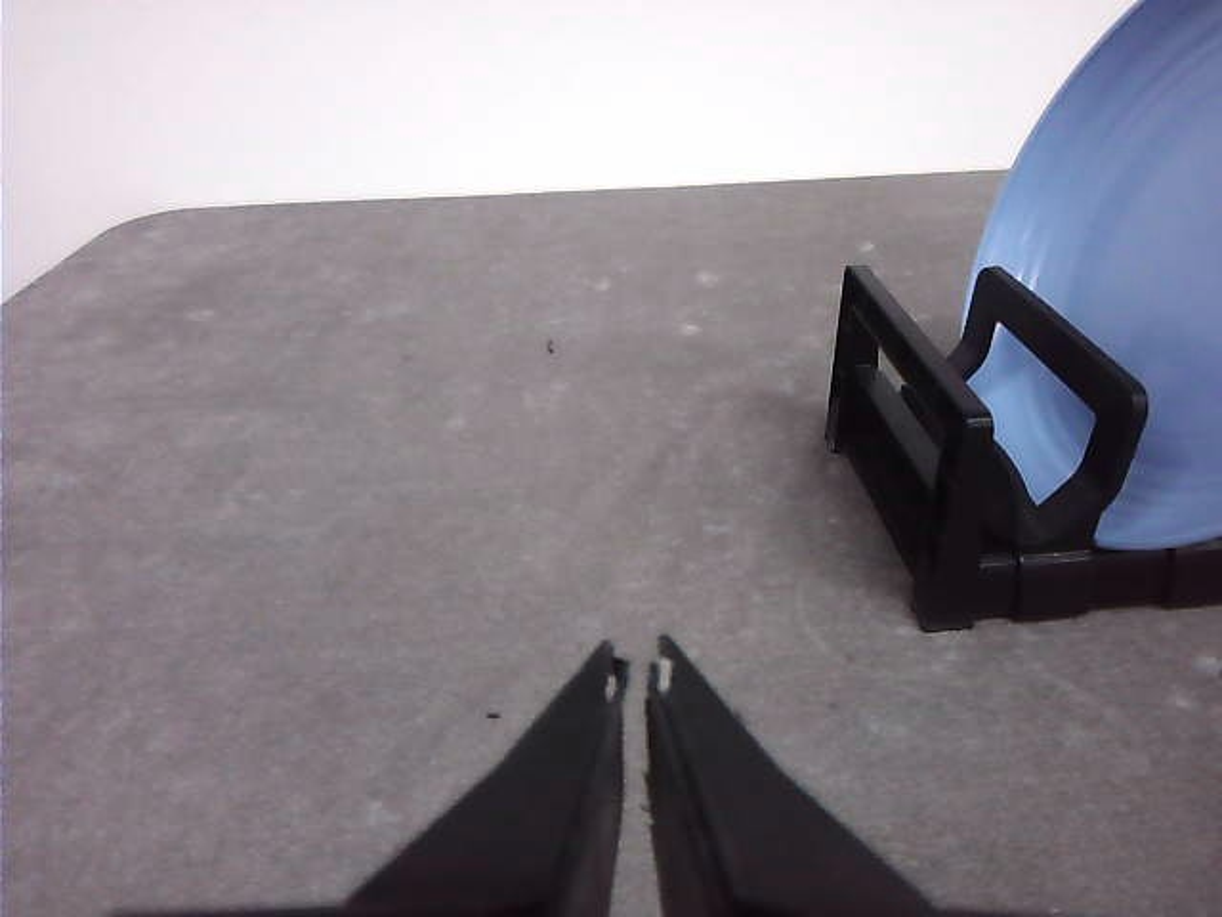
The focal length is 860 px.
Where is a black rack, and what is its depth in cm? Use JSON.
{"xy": [990, 553], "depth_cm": 27.8}
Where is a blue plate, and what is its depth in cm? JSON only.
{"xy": [1104, 220], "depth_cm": 33.9}
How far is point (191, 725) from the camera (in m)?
0.263
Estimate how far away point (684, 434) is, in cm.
38.6
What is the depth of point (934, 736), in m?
0.248
